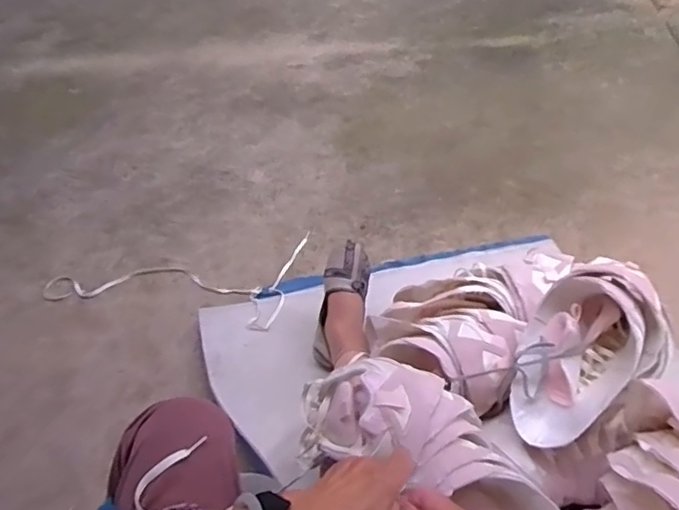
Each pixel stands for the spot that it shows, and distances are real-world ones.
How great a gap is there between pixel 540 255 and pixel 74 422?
94.2cm

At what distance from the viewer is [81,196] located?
58.44 inches

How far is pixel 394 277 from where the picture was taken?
116.6 centimetres

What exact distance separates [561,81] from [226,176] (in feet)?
3.13

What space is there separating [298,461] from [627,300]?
0.48 m

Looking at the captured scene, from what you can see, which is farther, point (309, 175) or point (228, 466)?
point (309, 175)

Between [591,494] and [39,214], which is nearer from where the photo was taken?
[591,494]

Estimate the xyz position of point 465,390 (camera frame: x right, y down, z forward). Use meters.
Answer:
(0.186, 0.199, 0.832)

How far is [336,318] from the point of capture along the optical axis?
1.00 m

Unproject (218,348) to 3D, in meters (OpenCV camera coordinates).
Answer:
(-0.230, 0.177, 1.072)

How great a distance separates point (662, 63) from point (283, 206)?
1.15m

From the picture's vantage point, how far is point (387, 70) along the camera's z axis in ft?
5.34

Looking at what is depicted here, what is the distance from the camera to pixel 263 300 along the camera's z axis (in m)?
1.18

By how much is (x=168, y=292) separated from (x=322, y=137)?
0.55m

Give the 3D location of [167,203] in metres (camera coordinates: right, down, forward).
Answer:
(-0.437, -0.131, 1.430)

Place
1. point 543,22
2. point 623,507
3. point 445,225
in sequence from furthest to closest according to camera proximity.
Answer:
point 543,22
point 445,225
point 623,507

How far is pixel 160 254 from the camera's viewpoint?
52.10 inches

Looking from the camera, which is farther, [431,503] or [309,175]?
[309,175]

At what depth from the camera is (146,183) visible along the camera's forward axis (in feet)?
4.84

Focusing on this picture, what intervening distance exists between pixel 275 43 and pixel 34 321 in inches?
43.41

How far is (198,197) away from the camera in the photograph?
142.1 cm

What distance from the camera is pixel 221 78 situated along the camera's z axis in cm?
165.3

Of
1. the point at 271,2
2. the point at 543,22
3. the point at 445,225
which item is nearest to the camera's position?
the point at 445,225
